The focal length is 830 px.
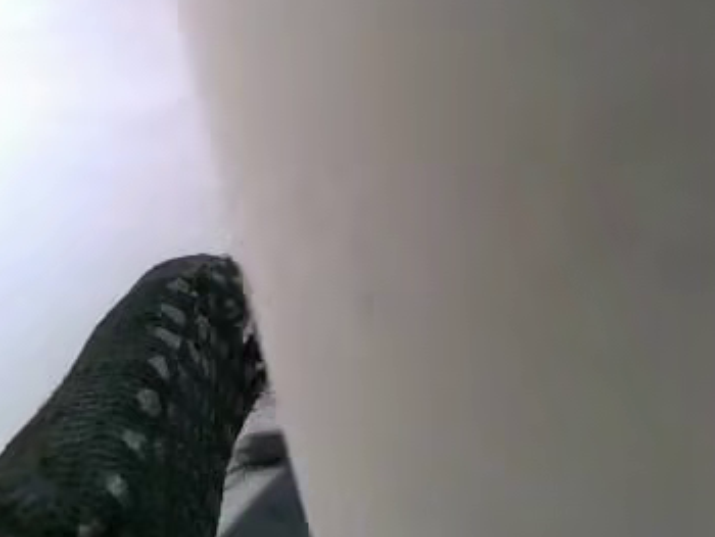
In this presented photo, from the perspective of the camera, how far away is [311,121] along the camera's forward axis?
0.052 meters

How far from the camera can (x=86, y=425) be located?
6.3cm

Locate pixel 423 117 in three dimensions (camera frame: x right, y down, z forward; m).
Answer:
(0.004, -0.009, 0.049)

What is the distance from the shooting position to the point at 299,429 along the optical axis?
0.204ft

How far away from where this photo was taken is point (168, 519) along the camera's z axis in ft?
0.206

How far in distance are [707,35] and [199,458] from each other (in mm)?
49

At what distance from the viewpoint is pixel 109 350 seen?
72mm

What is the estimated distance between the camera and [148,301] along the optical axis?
0.078 metres

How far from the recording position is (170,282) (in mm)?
81

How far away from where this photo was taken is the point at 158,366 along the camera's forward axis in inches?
2.73

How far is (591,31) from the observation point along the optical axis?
0.150 ft

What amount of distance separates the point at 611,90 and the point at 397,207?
15mm

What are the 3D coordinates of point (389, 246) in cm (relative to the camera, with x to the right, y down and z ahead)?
(0.2, -0.1, 5.3)

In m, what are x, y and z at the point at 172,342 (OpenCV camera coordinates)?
(-0.016, 0.006, 0.072)

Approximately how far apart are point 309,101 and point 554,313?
21 mm
